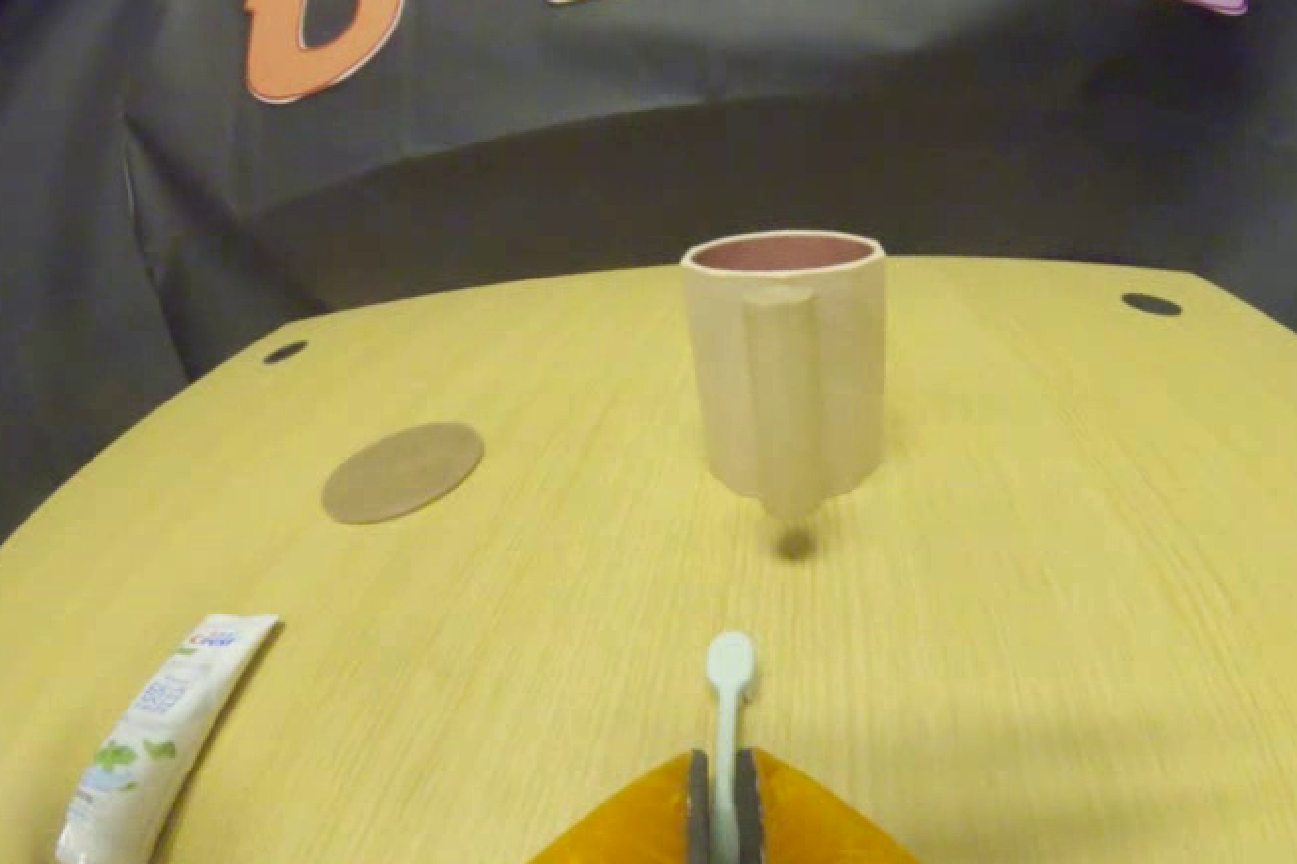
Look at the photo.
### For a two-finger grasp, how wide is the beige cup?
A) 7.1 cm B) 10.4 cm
A

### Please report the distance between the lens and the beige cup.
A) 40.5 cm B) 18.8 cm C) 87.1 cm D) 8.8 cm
B

